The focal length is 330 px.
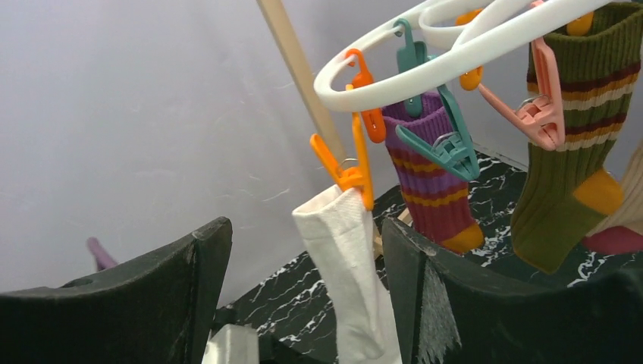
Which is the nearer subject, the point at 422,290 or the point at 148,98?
the point at 422,290

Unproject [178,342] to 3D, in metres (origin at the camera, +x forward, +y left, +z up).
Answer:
(0.094, 0.041, -0.045)

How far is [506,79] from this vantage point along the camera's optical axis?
24.18 inches

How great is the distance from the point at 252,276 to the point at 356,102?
0.62 meters

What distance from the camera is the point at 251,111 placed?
0.58 metres

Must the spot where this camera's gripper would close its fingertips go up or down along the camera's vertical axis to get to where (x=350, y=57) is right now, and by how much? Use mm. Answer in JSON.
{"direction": "up", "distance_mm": 110}

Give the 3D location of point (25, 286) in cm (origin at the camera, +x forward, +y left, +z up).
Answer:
(54.0, 49.3, -16.7)

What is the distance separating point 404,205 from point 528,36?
1.976ft

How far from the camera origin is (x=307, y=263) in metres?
0.70

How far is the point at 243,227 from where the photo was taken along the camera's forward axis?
669 millimetres

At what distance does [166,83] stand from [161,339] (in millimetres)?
503

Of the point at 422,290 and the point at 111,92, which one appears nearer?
the point at 422,290

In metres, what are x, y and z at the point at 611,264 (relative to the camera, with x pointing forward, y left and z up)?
(0.481, -0.428, -0.117)

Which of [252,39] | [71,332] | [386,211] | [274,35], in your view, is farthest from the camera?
[386,211]

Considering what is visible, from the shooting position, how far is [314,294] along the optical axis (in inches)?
25.10

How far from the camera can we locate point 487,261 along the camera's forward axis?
55.6cm

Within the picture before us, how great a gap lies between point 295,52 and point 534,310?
405mm

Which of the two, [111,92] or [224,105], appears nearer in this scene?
[111,92]

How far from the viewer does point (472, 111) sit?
0.75 meters

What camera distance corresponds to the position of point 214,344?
210mm

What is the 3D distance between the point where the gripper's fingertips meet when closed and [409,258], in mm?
58

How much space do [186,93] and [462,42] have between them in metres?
0.47

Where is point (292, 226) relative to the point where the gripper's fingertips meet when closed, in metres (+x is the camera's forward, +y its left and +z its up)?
(0.575, 0.058, -0.072)

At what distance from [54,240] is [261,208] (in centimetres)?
34.7

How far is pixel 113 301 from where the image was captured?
65mm

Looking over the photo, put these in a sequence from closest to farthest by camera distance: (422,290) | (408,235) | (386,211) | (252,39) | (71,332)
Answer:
1. (71,332)
2. (422,290)
3. (408,235)
4. (252,39)
5. (386,211)

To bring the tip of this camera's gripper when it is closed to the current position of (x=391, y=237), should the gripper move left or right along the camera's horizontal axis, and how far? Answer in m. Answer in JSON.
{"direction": "right", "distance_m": 0.035}
